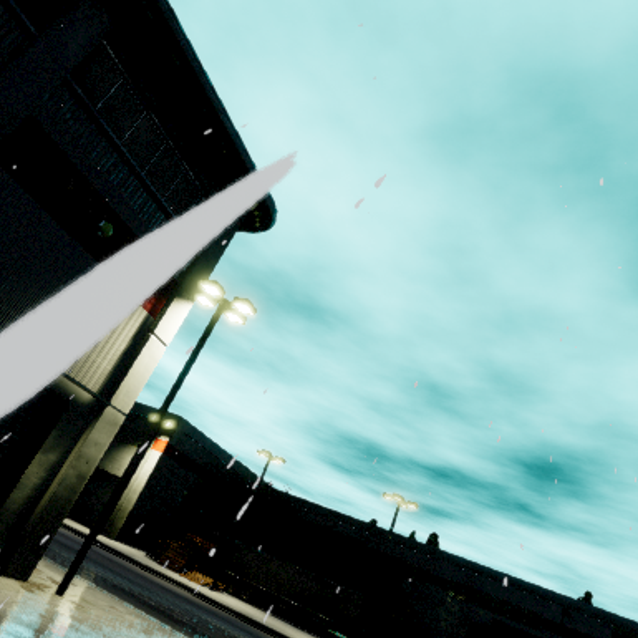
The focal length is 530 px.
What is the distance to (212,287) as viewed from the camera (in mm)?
18176

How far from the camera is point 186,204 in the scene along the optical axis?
18.0m

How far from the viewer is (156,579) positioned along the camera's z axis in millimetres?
33214

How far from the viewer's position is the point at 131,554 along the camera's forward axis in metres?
39.0

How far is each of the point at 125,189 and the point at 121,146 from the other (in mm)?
1219

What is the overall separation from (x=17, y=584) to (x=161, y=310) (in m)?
8.27

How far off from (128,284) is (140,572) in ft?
122

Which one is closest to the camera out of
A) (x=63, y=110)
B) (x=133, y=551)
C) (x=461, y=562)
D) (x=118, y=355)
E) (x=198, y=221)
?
(x=198, y=221)

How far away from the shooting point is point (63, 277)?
14.4m

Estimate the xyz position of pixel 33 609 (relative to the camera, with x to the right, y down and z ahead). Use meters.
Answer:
(-6.42, 6.49, 12.57)

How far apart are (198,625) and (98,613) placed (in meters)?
9.06

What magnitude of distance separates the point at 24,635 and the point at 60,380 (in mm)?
6389

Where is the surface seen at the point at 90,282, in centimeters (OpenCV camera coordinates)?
(-9, -2, 21)

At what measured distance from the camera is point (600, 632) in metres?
48.9

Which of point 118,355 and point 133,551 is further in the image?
point 133,551

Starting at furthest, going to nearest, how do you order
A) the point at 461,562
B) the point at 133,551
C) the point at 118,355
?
the point at 461,562
the point at 133,551
the point at 118,355

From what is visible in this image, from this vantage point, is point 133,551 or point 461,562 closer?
point 133,551

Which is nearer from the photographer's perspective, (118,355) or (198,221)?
(198,221)

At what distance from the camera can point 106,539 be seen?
1668 inches

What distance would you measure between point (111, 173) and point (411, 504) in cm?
2964

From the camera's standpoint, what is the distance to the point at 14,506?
1442cm

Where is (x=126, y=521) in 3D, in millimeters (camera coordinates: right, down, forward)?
(-15758, 16404, 45111)

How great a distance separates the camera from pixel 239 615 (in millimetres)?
32066
